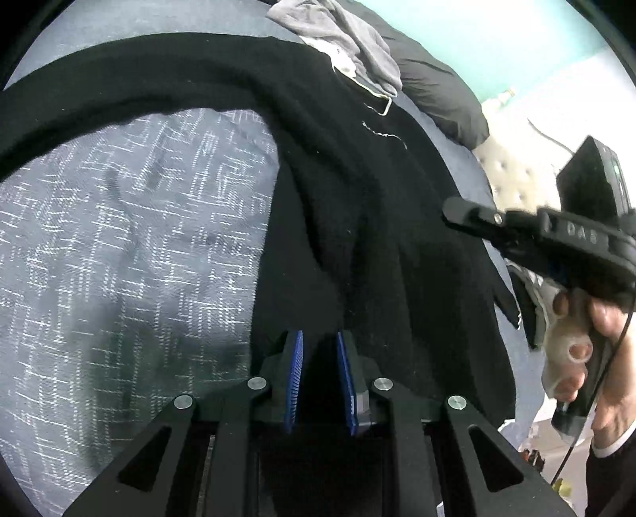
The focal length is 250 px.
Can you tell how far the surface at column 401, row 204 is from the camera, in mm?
239 mm

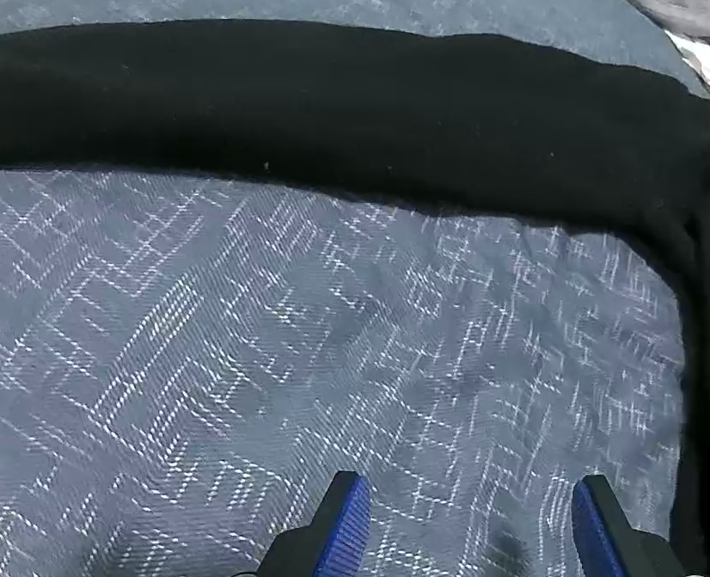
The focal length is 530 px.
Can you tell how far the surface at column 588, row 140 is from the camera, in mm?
229 mm

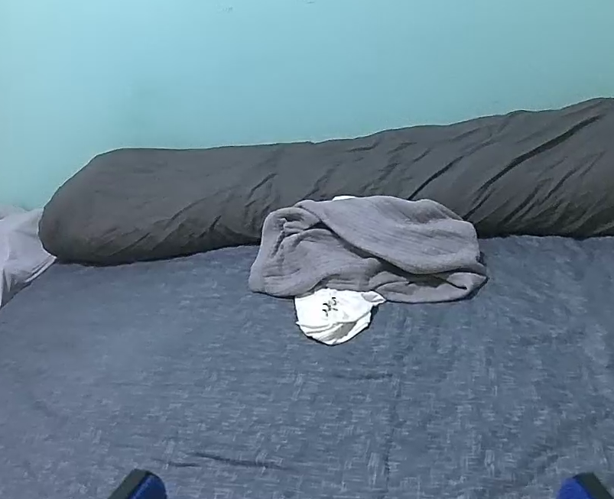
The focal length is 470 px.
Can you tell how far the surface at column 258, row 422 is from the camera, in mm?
606 mm

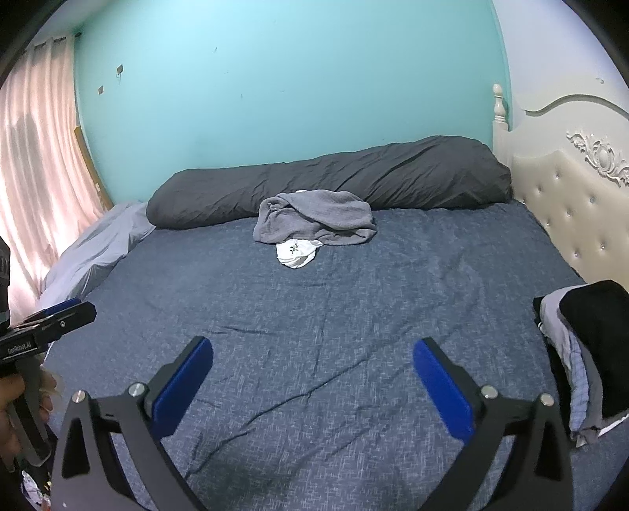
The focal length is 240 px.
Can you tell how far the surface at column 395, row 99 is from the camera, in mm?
879 mm

